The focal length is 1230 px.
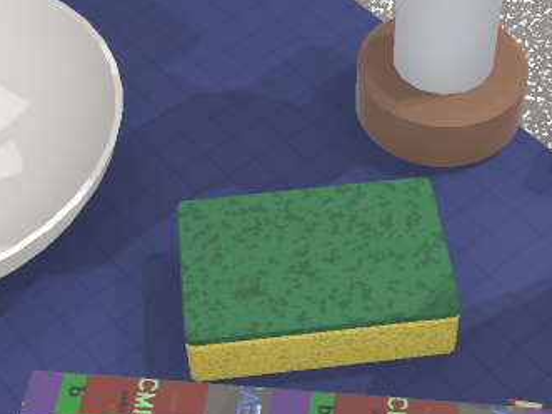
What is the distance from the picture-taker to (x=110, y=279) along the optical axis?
54.1 cm

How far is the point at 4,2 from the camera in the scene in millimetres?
595

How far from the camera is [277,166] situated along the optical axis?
58.0cm

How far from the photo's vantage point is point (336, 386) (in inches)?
19.80

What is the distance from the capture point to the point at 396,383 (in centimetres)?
50.3

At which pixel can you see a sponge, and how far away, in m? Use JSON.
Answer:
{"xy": [314, 279], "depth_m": 0.497}

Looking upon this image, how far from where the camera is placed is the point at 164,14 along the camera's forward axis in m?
0.651

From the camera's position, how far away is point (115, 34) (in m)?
0.642

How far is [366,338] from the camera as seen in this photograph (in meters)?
0.493
